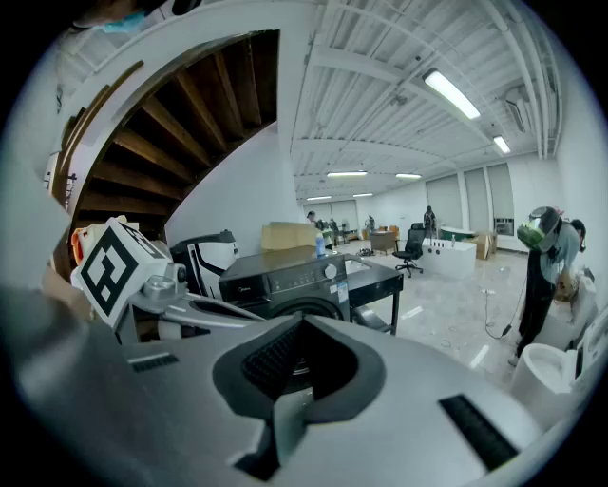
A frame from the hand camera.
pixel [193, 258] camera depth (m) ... 1.1
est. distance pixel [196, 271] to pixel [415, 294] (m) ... 3.1
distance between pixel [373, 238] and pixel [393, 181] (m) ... 2.5
